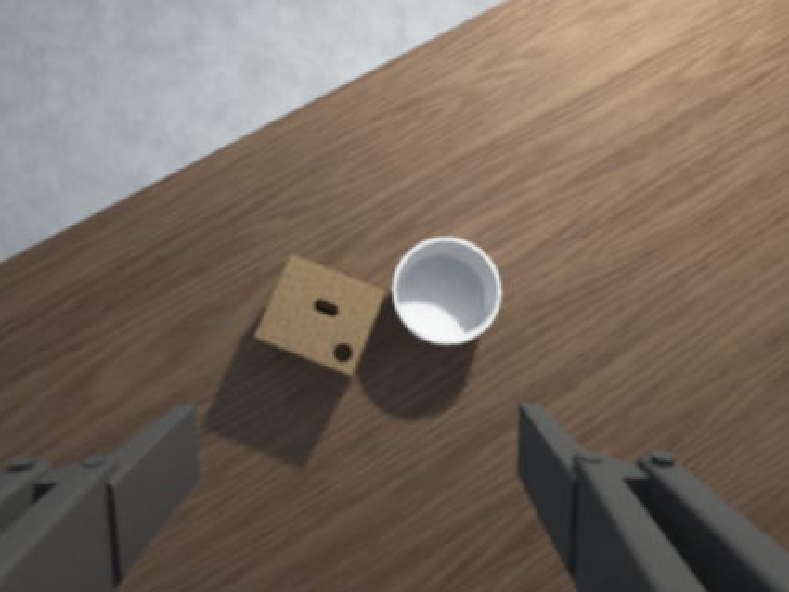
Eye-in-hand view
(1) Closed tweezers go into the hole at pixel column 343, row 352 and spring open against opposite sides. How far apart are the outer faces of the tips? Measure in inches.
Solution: 0.7
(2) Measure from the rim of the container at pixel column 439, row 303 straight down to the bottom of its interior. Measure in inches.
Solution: 1.5
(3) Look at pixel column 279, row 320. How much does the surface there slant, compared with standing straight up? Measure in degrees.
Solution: 90
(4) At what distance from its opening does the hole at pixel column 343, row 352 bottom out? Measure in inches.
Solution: 0.9
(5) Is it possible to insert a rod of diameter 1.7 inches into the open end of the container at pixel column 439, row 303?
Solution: Yes.
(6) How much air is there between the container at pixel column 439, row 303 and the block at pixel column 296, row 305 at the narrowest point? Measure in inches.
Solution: 0.3
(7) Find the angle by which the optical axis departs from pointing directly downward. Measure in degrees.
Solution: 11
